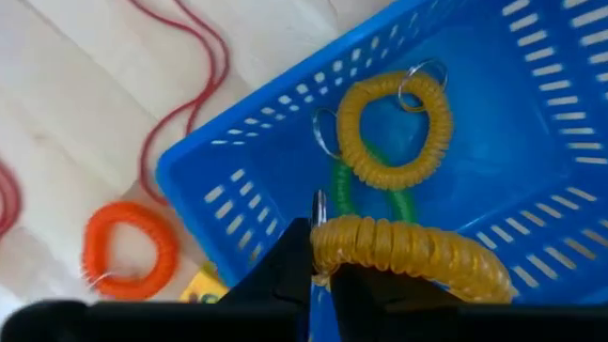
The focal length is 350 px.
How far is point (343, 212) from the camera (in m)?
0.162
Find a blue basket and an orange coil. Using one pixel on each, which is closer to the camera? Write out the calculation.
Blue basket: pixel (525, 188), depth ≈ 15.9 cm
Orange coil: pixel (128, 289), depth ≈ 17.9 cm
Compare the depths: 15.9 < 17.9
Closer: blue basket
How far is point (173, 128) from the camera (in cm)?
16.9
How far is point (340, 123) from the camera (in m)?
0.153
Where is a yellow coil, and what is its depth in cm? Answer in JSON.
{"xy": [385, 176], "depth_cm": 15.3}
